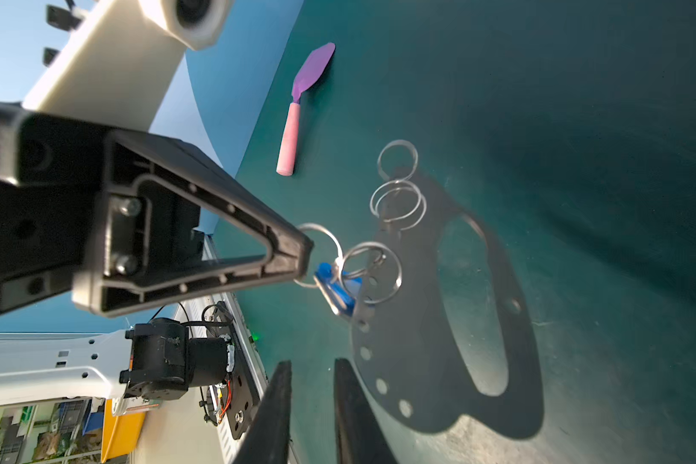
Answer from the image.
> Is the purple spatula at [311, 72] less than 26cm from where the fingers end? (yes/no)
No.
